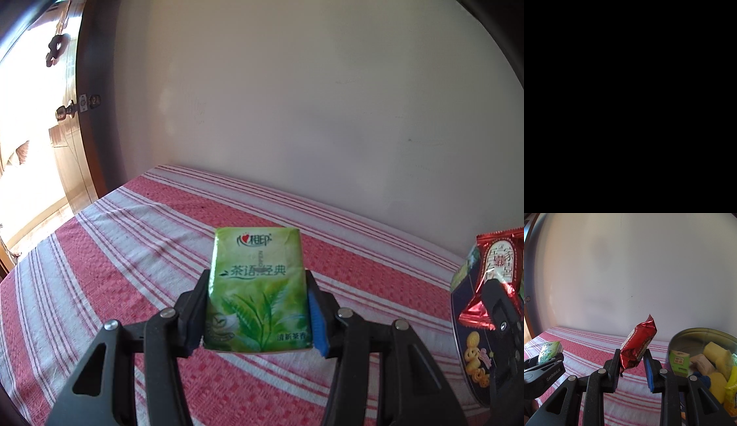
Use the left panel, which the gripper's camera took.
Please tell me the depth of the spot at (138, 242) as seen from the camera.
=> about 0.215m
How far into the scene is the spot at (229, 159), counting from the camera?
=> about 0.361m
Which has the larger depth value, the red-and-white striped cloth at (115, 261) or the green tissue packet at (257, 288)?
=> the red-and-white striped cloth
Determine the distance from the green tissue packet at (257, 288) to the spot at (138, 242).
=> about 0.189m
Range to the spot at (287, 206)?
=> about 0.291m
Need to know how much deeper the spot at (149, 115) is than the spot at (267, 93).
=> about 0.133m
